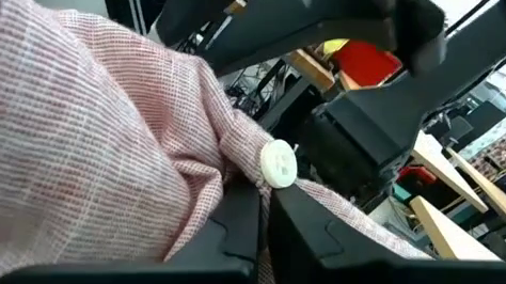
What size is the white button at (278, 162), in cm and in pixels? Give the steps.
Physical span ≈ 1.4 cm
Edge pixels: (278, 140), (278, 188)
Span in pixels = 188 - 140 = 48 px
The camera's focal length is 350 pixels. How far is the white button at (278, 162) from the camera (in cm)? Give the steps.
Distance = focal length * physical span / span in pixels = 350 * 1.4 / 48 = 10.2 cm
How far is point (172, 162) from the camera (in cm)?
9.7
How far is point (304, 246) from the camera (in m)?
0.07
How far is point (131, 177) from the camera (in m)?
0.08
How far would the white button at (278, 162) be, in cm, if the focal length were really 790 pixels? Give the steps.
Distance = focal length * physical span / span in pixels = 790 * 1.4 / 48 = 23.0 cm
